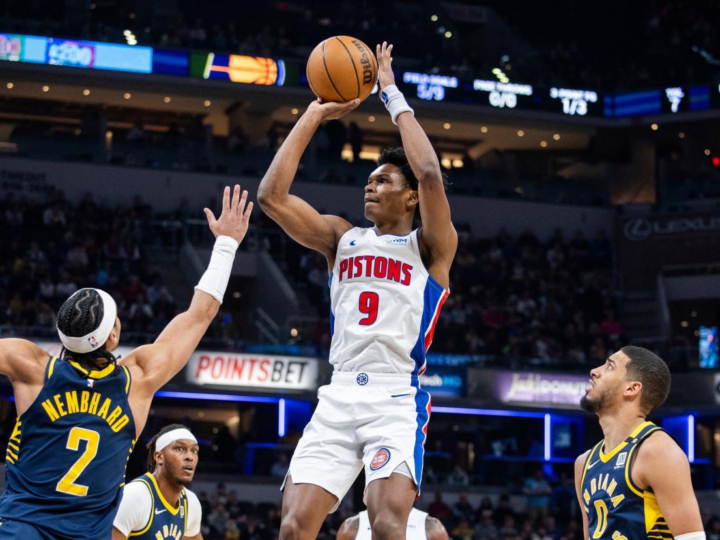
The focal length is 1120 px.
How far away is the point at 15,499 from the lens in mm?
4723

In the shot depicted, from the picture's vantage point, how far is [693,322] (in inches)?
1268

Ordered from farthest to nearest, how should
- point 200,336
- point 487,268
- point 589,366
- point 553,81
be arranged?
point 553,81
point 487,268
point 589,366
point 200,336

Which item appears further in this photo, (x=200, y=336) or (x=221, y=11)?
(x=221, y=11)

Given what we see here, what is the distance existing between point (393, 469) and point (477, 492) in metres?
18.7

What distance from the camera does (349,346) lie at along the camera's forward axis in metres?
6.04

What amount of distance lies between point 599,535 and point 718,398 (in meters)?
22.0

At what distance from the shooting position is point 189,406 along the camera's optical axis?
89.7 ft

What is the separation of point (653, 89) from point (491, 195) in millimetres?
6329

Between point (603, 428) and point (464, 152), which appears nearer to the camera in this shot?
point (603, 428)

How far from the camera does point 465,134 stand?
3730cm

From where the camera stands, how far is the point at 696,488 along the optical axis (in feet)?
83.8

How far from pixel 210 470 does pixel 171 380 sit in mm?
2036

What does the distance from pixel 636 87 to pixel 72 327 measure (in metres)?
33.2

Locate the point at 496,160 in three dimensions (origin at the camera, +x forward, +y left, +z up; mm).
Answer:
(37085, -4536, 3629)

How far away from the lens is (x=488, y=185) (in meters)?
35.0

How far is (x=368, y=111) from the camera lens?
34.9 metres

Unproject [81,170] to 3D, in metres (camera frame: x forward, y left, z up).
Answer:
(29.89, 7.45, 2.67)

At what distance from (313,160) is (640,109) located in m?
10.7

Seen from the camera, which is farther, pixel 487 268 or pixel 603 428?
pixel 487 268

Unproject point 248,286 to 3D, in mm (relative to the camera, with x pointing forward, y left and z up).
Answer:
(28986, 2890, -439)

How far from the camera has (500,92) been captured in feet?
113

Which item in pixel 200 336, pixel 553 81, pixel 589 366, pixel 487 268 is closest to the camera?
pixel 200 336
